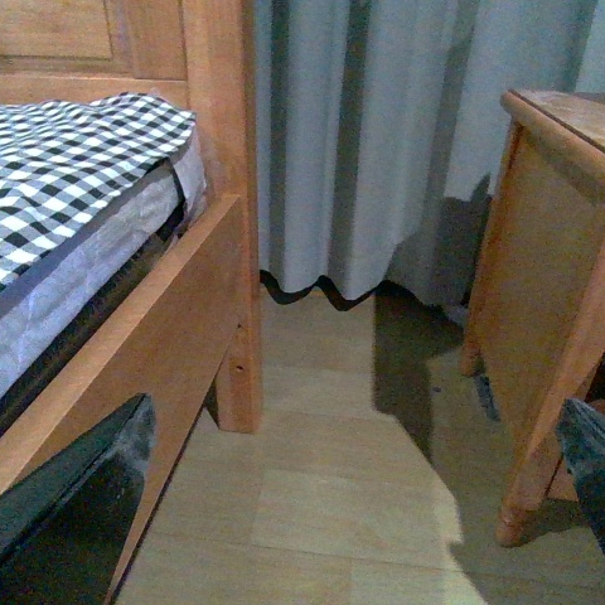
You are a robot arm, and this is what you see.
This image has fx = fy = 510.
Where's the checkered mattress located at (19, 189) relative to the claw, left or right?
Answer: Left
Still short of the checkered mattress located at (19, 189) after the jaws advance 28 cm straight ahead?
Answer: Nope
